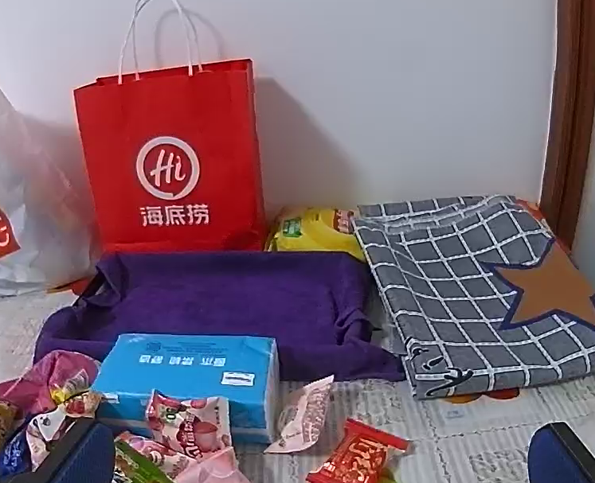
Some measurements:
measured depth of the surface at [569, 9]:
58.2cm
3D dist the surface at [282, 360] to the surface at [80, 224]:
37.9cm
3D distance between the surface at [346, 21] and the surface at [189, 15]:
21.4cm
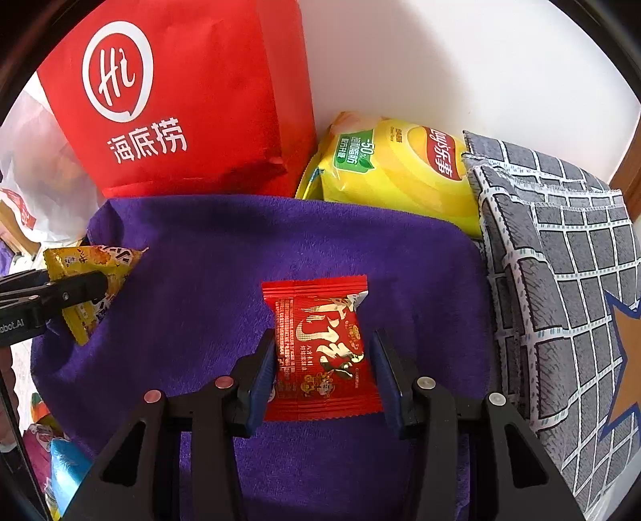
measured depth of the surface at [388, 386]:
7.7cm
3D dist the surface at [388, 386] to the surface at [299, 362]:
3.8cm
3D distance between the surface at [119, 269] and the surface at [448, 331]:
21.4cm
